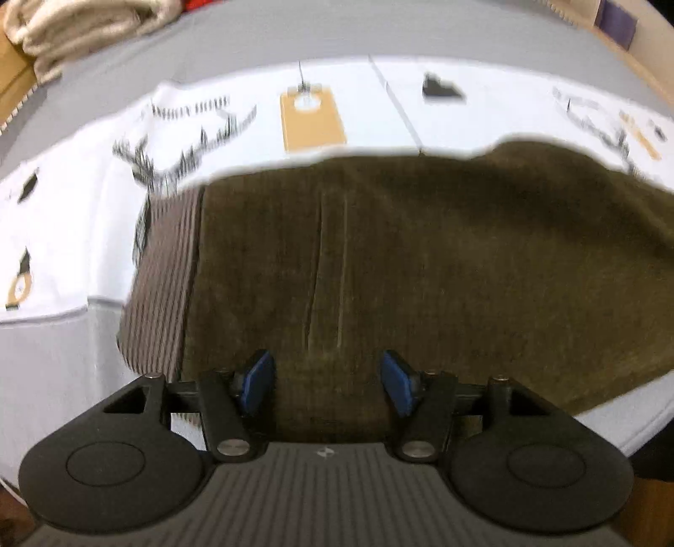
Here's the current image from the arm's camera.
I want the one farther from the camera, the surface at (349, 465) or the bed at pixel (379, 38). That's the bed at pixel (379, 38).
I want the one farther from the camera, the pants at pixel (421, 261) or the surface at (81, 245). That's the surface at (81, 245).
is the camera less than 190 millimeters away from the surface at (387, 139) no
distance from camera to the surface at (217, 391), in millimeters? Estimated at 83 millimeters.
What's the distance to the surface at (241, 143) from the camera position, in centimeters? 27.3 centimeters.
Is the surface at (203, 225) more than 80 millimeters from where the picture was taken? yes
